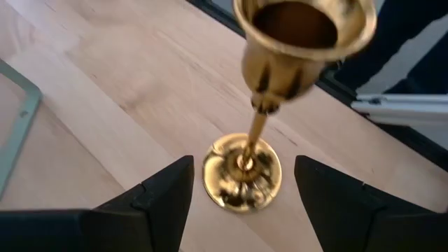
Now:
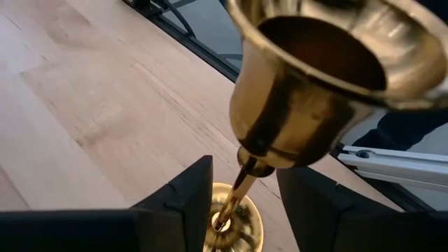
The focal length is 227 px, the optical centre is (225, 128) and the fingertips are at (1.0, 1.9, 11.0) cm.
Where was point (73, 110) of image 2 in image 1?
[113, 81]
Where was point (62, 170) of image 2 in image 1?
[114, 131]
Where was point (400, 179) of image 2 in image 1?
[410, 122]
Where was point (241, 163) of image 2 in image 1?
[255, 106]
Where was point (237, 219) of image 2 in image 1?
[259, 162]
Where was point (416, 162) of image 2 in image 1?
[425, 105]
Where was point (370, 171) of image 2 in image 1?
[382, 117]
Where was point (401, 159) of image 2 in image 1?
[411, 103]
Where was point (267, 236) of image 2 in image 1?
[284, 176]
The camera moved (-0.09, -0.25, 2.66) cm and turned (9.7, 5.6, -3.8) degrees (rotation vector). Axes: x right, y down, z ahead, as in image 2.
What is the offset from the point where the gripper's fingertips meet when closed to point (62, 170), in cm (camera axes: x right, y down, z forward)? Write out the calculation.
Same point in image 1: (114, 131)
Lens distortion: small
Corrected for the turn = (114, 131) rotated by (-9.7, -5.6, 3.8) degrees = (82, 162)
Shift in x = 82 − 62 = 20 px
Pixels from centre = 82 − 225 = -143 px
Depth = (focal length × move right − pixels from centre × move ahead) ÷ shift = (227 × (-0.09) − (-143) × 2.66) ÷ 20 = (-20.43 − (-380.38)) ÷ 20 = 359.95 ÷ 20 = 18.0 cm
Right of the camera ≈ -13.1 cm
Down from the camera ≈ 3.4 cm
Offset = (right, down, depth) − fingertips = (-13.1, 3.4, 18.0) − (1.0, 1.9, 11.0) = (-14.1, 1.5, 7.0) cm
Between the fingers? no
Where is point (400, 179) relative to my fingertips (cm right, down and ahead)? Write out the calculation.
Same point in image 1: (410, 122)
Lens distortion: small
Corrected for the turn = (410, 122) rotated by (-9.7, -5.6, 3.8) degrees = (377, 171)
Shift in x = 377 − 400 = -23 px
Pixels from centre = 377 − 225 = 152 px
Depth = (focal length × move right − pixels from centre × move ahead) ÷ shift = (227 × (-0.09) − 152 × 2.66) ÷ (-23) = (-20.43 − 404.32) ÷ (-23) = -424.75 ÷ (-23) = 18.5 cm
Right of the camera = (x − centre x) × depth ÷ focal length = (400 − 225) × 18.5 ÷ 227 = 14.3 cm
Down from the camera = (y − centre y) × depth ÷ focal length = (179 − 128) × 18.5 ÷ 227 = 4.2 cm
Offset = (right, down, depth) − fingertips = (14.3, 4.2, 18.5) − (1.0, 1.9, 11.0) = (13.3, 2.3, 7.5) cm
Between the fingers? no
